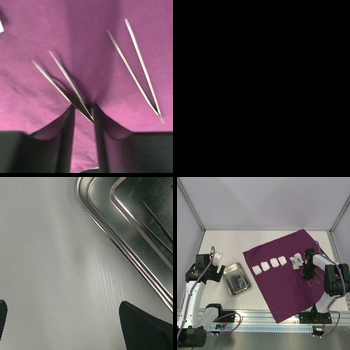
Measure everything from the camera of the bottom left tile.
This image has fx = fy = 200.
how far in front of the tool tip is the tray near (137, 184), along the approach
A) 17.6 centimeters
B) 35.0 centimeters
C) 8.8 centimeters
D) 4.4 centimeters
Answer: A) 17.6 centimeters
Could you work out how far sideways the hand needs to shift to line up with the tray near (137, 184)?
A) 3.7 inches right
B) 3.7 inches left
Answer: A) 3.7 inches right
